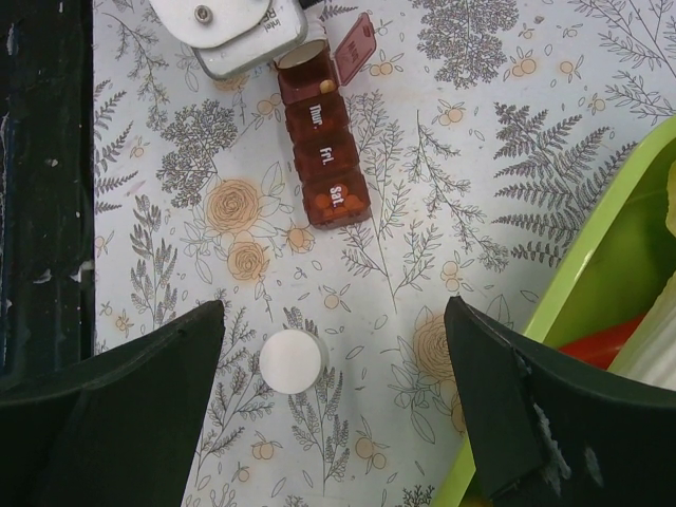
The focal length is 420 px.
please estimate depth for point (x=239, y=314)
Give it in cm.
27.2 centimetres
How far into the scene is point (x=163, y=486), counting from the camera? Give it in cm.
9.9 centimetres
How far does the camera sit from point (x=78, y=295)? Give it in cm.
29.7 centimetres
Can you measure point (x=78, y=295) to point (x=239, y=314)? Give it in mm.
125 millimetres
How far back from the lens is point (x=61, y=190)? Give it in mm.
318 millimetres
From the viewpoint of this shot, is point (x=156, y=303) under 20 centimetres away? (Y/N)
N
